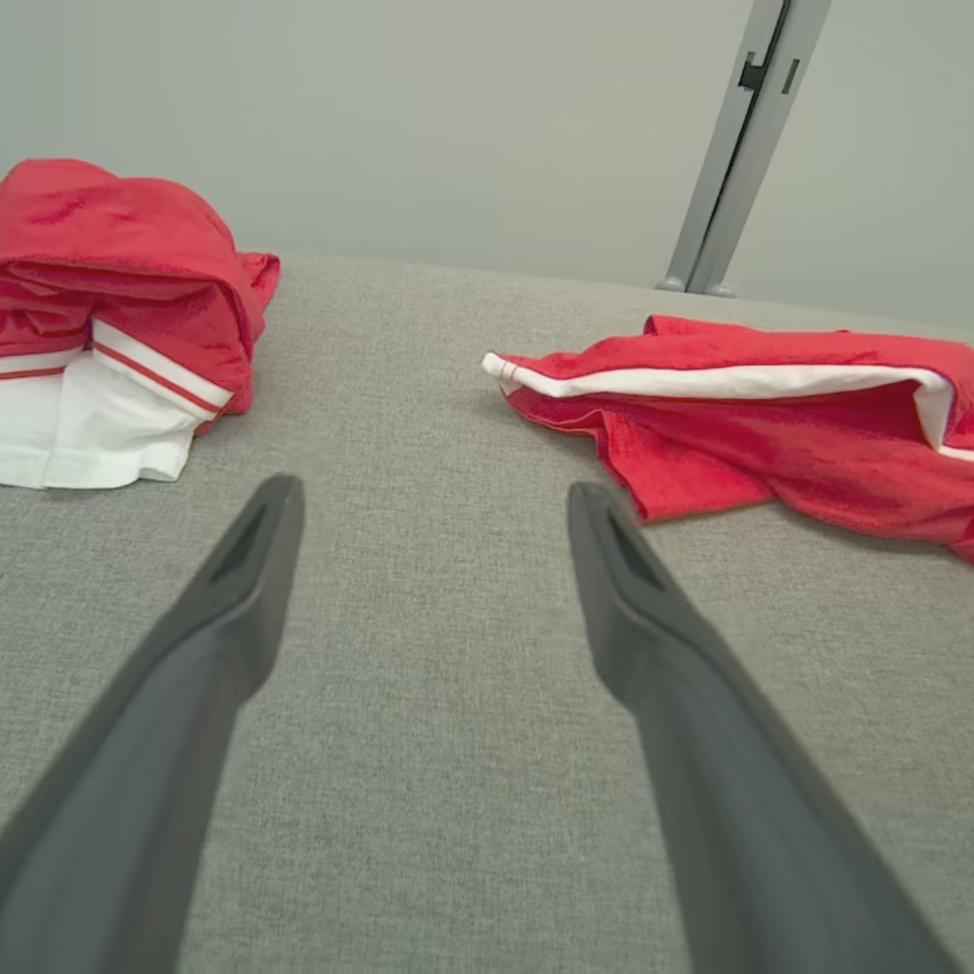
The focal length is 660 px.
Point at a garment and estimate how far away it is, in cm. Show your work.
Pixel: (917, 437)
Endpoints: (844, 526), (874, 335)
Span in pixels = √((874 − 844)² + (526 − 335)²) = 193 px
Actual span ≈ 8.3 cm
Depth = focal length × actual span / span in pixels = 660 × 8.3 / 193 = 28.4 cm
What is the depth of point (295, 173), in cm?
81.5
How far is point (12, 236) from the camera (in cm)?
26.0
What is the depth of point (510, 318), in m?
0.434
